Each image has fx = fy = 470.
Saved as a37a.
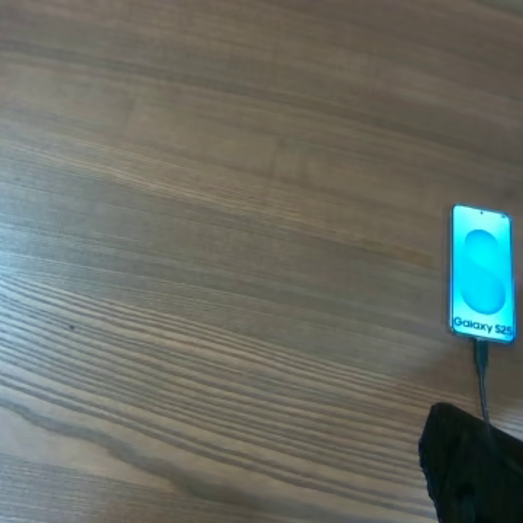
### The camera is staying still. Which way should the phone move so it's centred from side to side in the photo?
left

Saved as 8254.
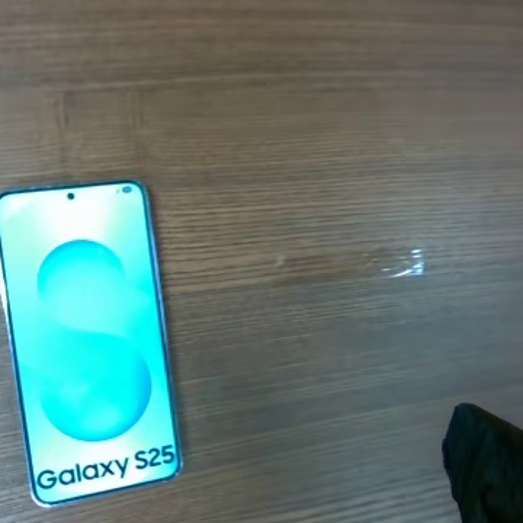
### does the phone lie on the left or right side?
left

